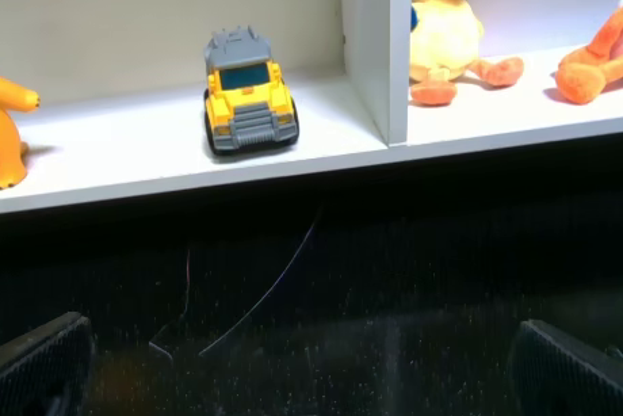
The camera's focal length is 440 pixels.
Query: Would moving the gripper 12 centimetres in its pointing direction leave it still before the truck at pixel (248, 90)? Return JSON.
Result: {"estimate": true}
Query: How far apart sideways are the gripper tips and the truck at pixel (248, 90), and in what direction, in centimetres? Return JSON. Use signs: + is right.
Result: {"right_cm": -3.2}
